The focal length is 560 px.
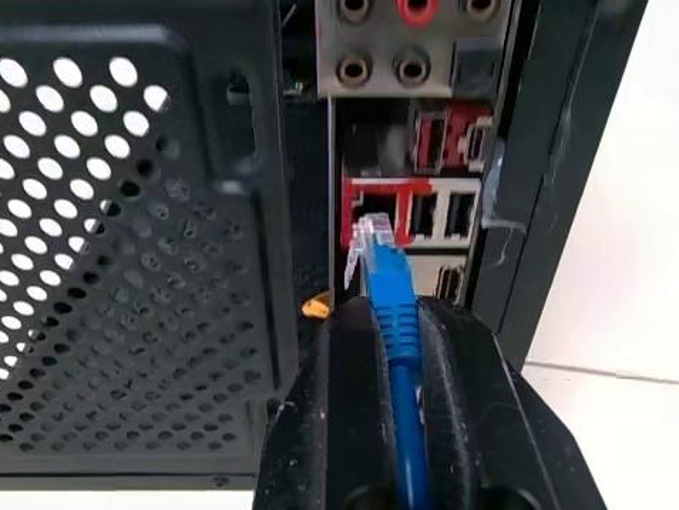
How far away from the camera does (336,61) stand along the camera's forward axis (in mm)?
109

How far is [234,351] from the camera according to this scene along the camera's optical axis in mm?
157

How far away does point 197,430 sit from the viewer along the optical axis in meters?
0.18

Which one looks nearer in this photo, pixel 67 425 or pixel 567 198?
pixel 567 198

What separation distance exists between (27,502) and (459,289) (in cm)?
17.3

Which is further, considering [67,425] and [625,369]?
[625,369]

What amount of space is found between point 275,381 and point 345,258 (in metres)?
0.05

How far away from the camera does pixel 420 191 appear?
0.13 m

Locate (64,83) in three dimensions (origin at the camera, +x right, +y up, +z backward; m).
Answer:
(-0.052, 0.033, -0.106)

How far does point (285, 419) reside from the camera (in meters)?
0.07

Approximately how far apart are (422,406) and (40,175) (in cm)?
9.4

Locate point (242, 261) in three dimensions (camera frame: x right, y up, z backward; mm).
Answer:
(-24, -2, -136)

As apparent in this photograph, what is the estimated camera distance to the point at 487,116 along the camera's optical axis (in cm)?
11.8

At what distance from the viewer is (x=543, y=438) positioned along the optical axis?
0.06m

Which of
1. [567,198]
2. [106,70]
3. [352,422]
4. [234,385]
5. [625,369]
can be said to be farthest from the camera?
[625,369]

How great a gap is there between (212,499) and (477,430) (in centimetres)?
16.6

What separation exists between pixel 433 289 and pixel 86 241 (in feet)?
0.28

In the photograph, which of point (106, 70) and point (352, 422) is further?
point (106, 70)

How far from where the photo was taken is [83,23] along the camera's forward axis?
100mm

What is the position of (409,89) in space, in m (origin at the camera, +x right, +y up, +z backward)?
(0.014, 0.034, -0.114)

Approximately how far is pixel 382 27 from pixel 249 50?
2.5 centimetres

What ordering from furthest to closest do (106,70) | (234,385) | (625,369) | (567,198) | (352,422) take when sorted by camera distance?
(625,369), (234,385), (567,198), (106,70), (352,422)

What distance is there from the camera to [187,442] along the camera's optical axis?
0.18 meters
